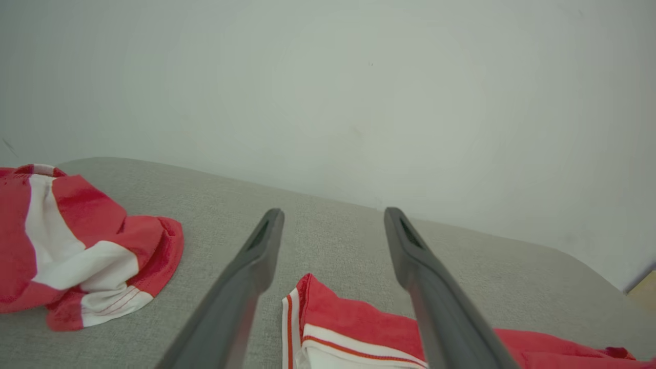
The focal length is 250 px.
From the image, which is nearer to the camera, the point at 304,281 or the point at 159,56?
the point at 304,281

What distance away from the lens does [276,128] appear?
639 millimetres

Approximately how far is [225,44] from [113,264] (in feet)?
1.693

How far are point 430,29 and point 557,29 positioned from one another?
0.331 meters

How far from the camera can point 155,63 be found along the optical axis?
559mm

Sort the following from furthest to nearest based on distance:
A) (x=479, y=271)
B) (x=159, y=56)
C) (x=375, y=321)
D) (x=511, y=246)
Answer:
(x=159, y=56), (x=511, y=246), (x=479, y=271), (x=375, y=321)

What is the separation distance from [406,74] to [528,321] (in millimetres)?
526

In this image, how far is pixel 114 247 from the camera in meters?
0.182

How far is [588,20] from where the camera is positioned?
1.935 ft

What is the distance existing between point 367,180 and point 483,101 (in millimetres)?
360

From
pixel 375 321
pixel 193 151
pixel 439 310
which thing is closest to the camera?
pixel 439 310

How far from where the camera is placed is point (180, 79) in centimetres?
57.8

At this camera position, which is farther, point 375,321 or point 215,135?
point 215,135

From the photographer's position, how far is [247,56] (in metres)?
0.567

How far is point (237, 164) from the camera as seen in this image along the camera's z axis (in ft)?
2.210

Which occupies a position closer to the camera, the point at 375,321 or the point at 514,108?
the point at 375,321

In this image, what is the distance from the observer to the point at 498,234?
84.8cm

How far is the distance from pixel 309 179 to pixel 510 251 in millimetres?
472

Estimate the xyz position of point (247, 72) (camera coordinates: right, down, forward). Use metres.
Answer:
(-0.178, -0.239, 0.581)

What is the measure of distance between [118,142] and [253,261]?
750 millimetres

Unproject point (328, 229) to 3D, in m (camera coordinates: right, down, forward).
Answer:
(0.004, 0.071, 0.346)

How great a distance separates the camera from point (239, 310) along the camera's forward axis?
6.6 cm

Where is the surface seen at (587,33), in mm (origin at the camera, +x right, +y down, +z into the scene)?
(656, -362, 602)
